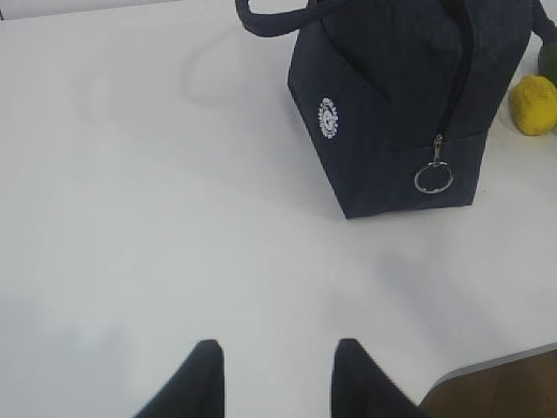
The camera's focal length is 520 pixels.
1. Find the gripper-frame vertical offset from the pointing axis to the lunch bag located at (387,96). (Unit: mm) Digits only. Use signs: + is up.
+39
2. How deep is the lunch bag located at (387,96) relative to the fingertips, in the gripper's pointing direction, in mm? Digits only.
260
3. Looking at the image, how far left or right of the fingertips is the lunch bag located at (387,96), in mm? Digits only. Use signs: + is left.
-74
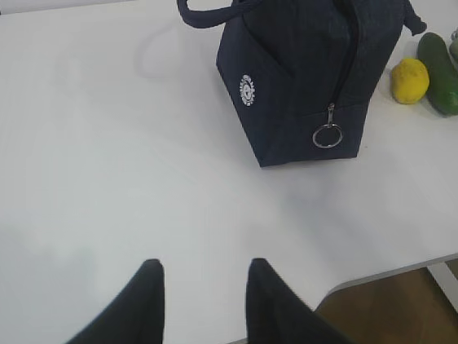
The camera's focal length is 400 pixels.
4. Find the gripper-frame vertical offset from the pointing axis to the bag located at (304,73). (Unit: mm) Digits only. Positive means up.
+39
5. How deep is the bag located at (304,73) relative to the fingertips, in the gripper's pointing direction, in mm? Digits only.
254
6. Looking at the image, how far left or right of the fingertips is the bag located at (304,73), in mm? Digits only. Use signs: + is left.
-86
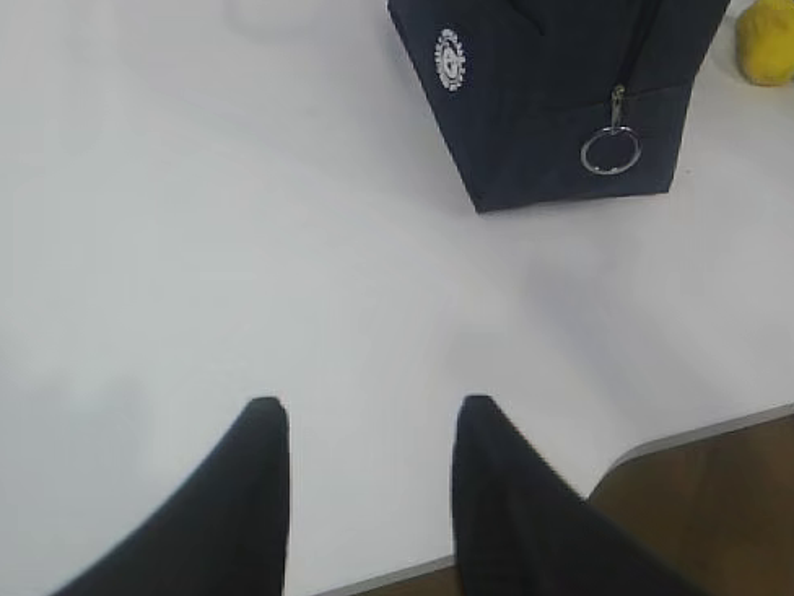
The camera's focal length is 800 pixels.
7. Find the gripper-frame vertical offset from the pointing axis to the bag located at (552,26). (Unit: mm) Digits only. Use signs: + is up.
+39
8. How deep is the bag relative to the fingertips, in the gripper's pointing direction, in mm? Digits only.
257
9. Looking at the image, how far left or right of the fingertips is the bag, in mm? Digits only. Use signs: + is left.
-80
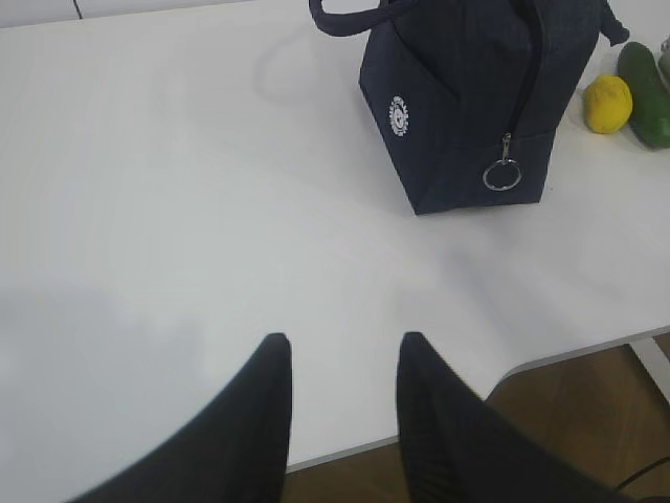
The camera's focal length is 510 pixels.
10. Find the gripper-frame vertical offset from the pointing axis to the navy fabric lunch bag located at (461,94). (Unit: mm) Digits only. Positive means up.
+39
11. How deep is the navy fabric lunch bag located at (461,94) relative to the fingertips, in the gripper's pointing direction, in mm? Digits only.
258
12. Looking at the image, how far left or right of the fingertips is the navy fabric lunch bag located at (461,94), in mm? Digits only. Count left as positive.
-80
